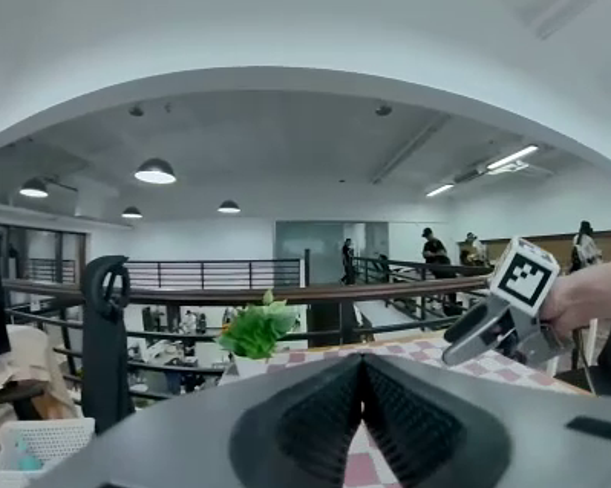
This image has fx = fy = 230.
Q: So how far is the point at <467, 149> from the point at <435, 221> (m)?
A: around 2.02 metres
Q: Where along the depth axis is the point at <379, 213>, counting from the camera (m)?
A: around 5.31 metres
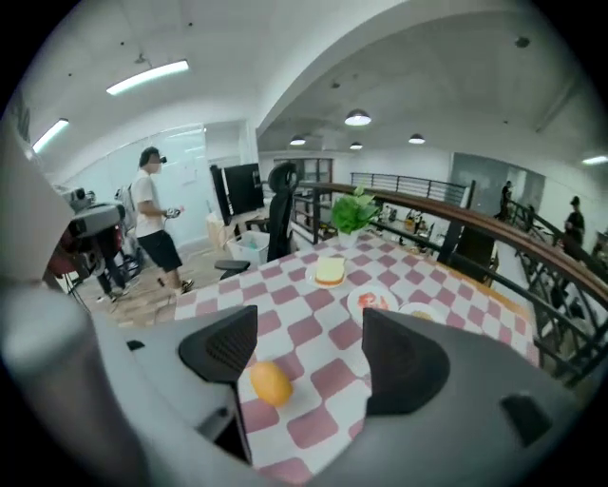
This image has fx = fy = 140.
Q: So how far is the point at <270, 301> from the point at <382, 302> (m)?
A: around 0.35 metres
Q: Where along the depth axis is the point at <347, 165>, counting from the camera (m)?
A: around 6.68 metres
